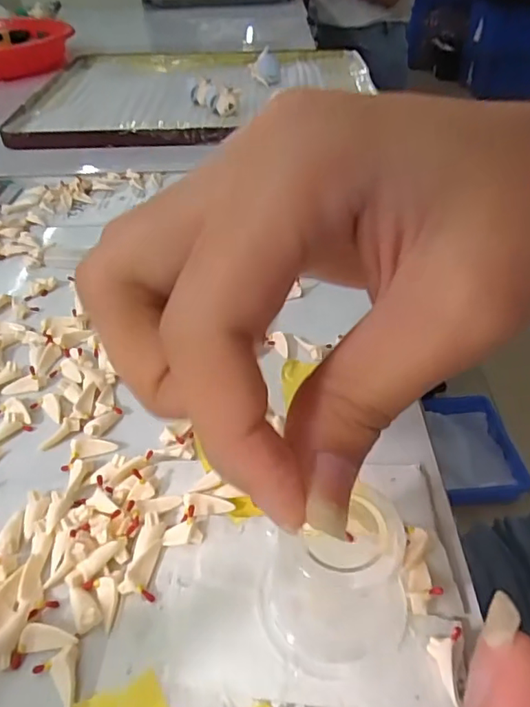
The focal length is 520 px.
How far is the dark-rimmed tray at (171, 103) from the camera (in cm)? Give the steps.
Opposite edges: (30, 96), (373, 94)
Physical span ~ 31.9 cm
Apparent span = sqrt((373 - 30)**2 + (96 - 94)**2) = 343 px
Distance = focal length * physical span / apparent span = 520 * 31.9 / 343 = 48.4 cm
